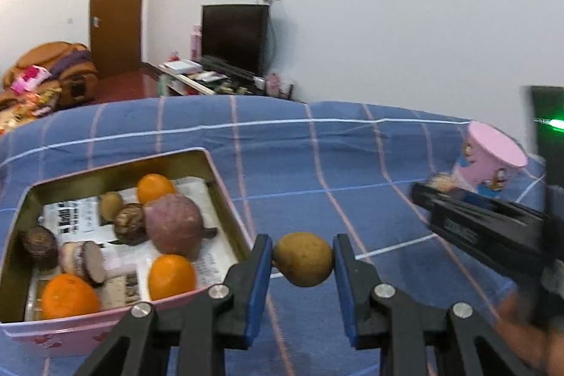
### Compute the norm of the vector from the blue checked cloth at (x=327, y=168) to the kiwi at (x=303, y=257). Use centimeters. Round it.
Approximately 20 centimeters.

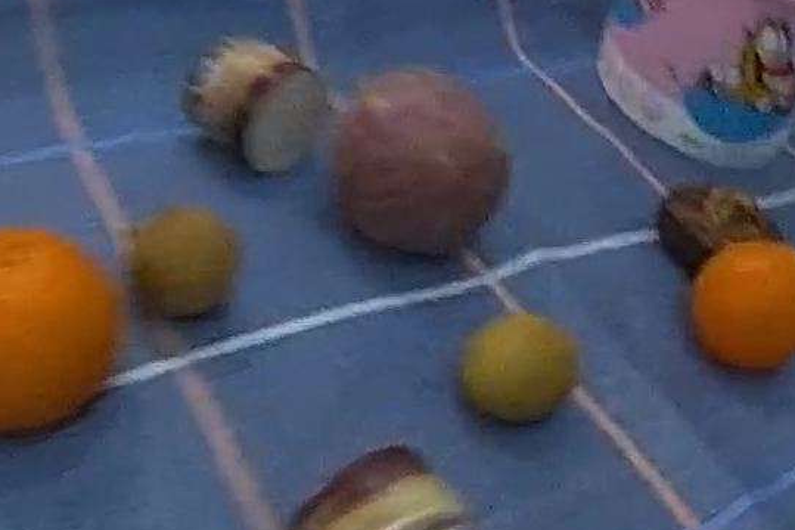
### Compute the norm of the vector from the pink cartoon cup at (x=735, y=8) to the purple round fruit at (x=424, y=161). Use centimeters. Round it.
Approximately 14 centimeters.

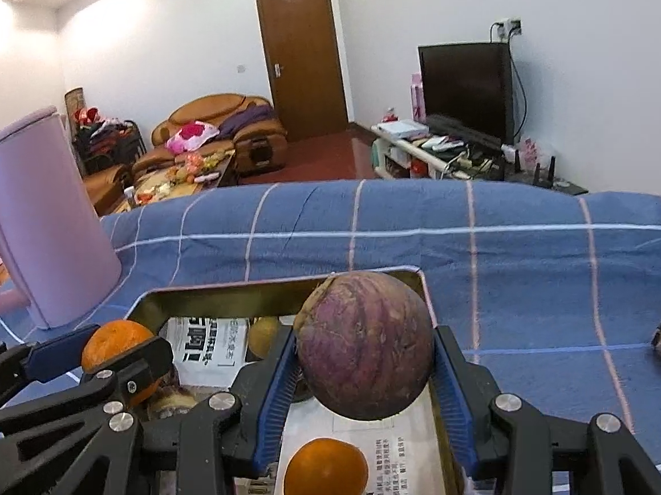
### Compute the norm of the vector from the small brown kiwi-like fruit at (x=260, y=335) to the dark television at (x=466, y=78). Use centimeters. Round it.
Approximately 161 centimeters.

